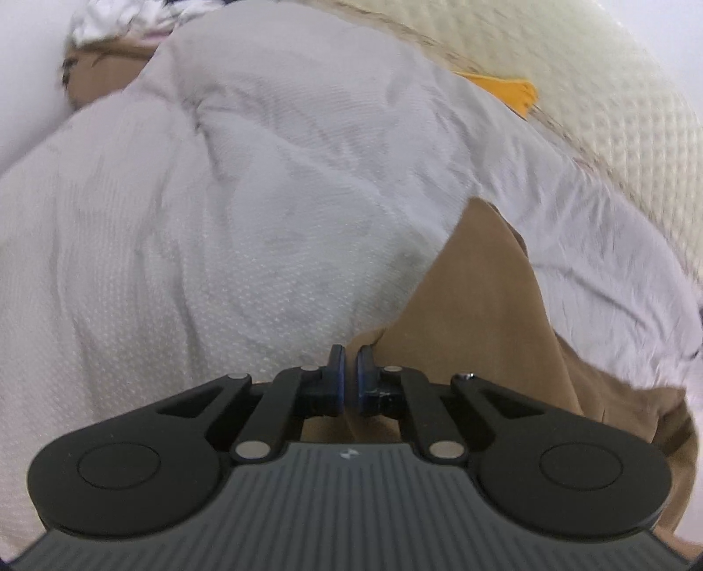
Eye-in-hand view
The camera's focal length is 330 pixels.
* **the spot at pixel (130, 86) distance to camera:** 14 in
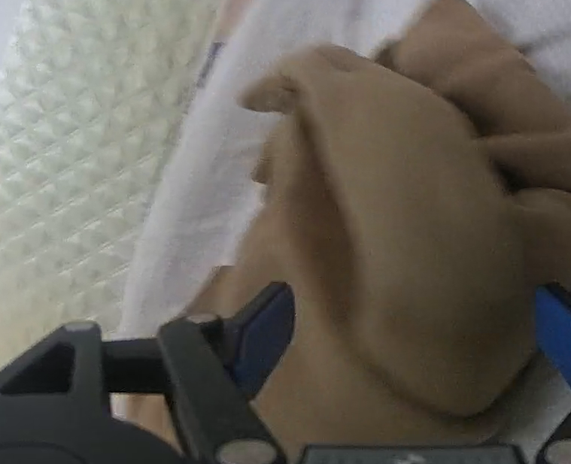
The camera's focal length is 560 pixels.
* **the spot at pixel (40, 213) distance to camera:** 36 in
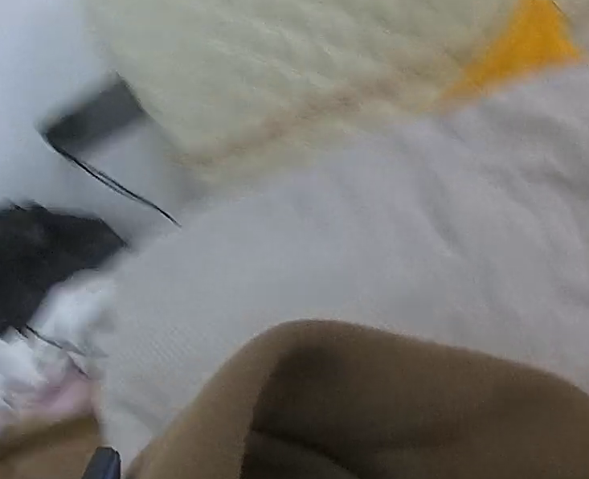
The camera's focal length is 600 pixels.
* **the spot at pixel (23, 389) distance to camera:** 30 in
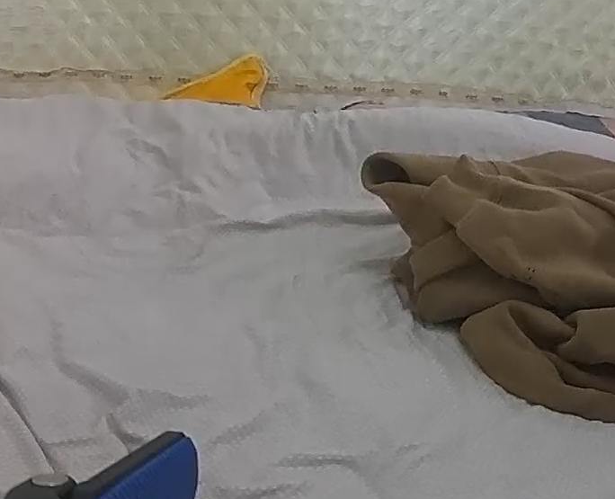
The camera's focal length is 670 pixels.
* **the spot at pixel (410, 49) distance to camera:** 56 in
